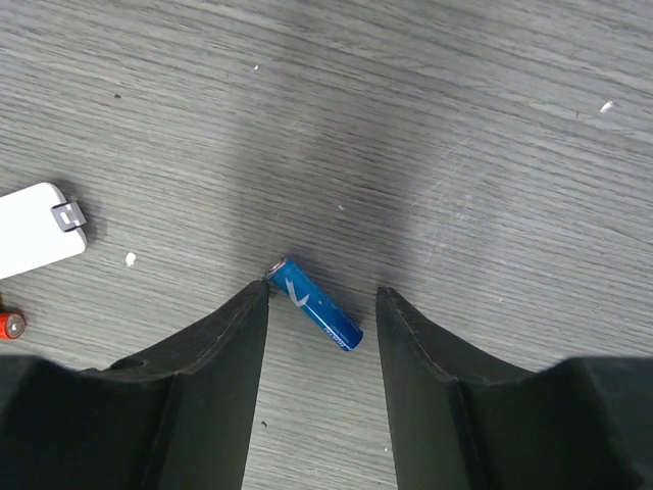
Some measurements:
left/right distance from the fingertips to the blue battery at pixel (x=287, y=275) Close to 1.2 centimeters left.
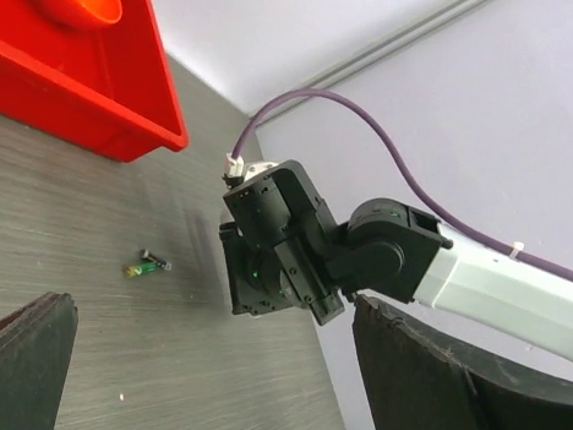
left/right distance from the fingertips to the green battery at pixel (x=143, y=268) Close to 7.6 centimeters left.
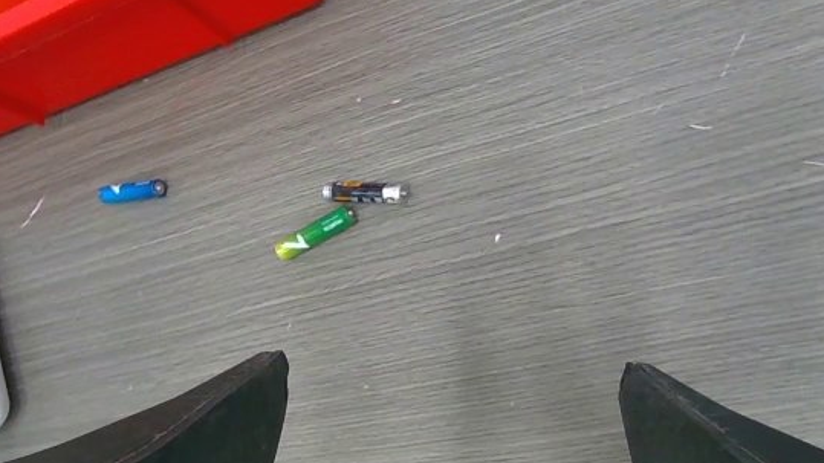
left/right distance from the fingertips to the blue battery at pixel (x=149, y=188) Close to 17.3 centimeters left.
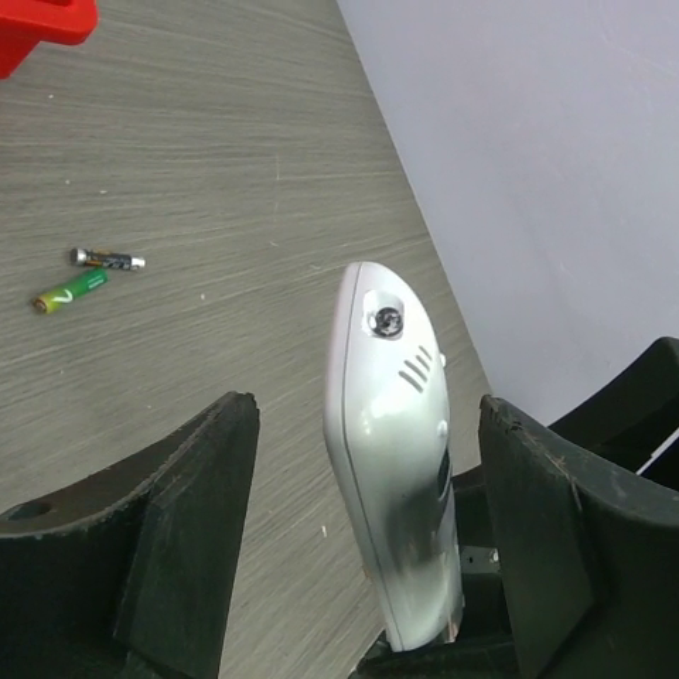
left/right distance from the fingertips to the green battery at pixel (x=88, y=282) Close to 16.2 centimeters left.
